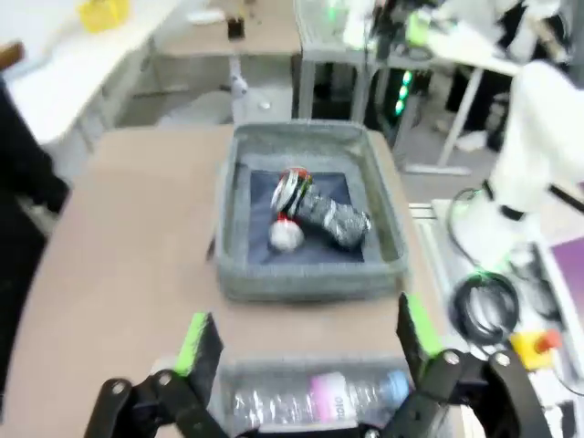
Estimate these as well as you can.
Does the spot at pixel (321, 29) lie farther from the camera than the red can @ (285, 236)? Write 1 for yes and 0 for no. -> 1
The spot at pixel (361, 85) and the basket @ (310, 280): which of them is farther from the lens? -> spot at pixel (361, 85)
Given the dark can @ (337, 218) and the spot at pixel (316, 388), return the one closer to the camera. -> spot at pixel (316, 388)
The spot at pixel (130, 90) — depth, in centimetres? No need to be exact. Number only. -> 238
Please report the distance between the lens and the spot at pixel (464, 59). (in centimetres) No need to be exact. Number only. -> 132
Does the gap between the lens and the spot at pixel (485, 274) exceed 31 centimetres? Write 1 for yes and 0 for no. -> 1
